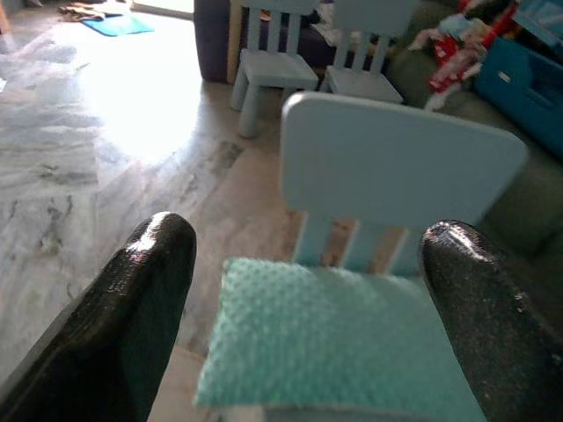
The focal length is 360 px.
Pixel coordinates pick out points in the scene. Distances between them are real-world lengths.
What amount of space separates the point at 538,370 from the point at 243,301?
50.6 centimetres

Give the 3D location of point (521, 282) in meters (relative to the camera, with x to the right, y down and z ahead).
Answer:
(0.045, 0.013, 0.069)

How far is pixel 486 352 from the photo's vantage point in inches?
2.87

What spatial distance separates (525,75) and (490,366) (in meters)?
1.23

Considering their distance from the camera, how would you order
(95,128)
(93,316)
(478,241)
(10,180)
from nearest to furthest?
(93,316), (478,241), (10,180), (95,128)

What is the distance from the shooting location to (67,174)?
1.19 metres

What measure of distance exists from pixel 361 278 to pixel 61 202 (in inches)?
37.67

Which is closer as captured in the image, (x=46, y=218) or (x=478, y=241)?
(x=478, y=241)

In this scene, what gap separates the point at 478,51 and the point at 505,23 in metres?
0.12

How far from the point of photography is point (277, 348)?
49.9cm

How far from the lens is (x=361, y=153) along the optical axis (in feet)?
1.66

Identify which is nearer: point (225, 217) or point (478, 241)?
point (478, 241)

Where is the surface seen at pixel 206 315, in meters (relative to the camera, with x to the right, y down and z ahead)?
(-0.201, 0.262, 0.918)

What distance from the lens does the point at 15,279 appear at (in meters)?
0.90

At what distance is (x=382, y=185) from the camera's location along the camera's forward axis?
0.54 metres

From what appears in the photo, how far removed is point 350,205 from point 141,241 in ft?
1.62

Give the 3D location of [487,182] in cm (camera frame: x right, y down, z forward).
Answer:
(30.3, -4.6, 53.4)

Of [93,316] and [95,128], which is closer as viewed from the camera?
[93,316]

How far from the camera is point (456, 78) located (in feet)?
4.14

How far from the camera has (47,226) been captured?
3.361 ft

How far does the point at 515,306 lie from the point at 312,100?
1.425 ft

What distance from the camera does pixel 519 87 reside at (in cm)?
104.3

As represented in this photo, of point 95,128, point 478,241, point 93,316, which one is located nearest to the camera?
point 93,316
